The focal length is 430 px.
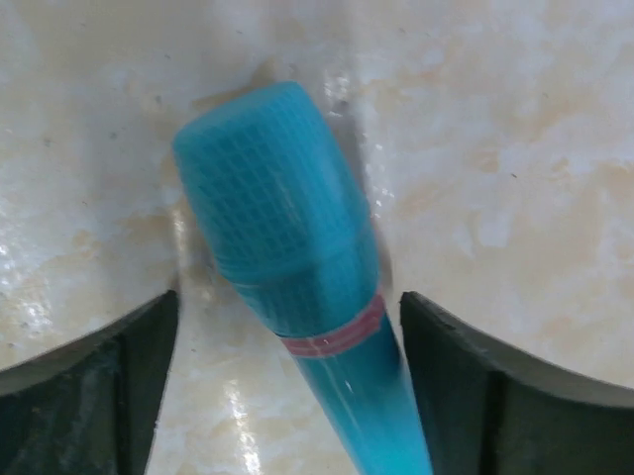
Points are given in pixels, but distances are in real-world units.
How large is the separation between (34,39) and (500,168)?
150 millimetres

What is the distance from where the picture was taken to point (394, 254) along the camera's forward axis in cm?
15.7

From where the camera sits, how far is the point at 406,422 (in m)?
0.13

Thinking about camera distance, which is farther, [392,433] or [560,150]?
[560,150]

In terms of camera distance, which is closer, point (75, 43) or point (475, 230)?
point (75, 43)

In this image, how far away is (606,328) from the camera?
0.620 ft

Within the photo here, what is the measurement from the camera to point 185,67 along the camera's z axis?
12.3cm

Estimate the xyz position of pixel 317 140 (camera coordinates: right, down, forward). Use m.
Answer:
(0.000, -0.023, 0.100)

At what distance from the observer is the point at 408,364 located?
133mm

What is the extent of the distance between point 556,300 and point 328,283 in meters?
0.12

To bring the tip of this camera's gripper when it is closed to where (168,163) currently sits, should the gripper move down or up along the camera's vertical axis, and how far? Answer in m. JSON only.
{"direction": "up", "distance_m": 0.045}

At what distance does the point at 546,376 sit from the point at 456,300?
9.1 cm

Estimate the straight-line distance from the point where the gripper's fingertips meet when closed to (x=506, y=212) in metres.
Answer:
0.09

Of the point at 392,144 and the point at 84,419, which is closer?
the point at 84,419

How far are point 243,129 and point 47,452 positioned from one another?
70 mm

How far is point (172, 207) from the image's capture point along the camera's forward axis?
5.39 inches

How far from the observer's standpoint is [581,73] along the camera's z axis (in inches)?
5.67

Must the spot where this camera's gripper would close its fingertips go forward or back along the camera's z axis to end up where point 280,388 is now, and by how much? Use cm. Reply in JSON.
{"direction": "forward", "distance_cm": 2.3}

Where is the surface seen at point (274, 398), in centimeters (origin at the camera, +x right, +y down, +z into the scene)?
(-1.7, 6.5, 17.3)

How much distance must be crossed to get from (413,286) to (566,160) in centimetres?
7.0

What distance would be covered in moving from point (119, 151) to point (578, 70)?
0.491 ft

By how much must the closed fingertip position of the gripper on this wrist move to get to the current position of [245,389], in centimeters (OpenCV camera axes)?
(-1.8, 3.9, 2.0)

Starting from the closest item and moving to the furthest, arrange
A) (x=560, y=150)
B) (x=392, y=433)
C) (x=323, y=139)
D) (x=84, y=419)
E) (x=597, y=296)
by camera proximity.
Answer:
(x=84, y=419), (x=323, y=139), (x=392, y=433), (x=560, y=150), (x=597, y=296)

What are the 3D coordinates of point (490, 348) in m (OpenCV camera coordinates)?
(0.038, 0.025, 0.096)

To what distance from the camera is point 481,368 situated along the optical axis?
84mm

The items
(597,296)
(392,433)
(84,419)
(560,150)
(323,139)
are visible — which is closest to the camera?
(84,419)

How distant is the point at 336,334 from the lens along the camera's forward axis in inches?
4.59
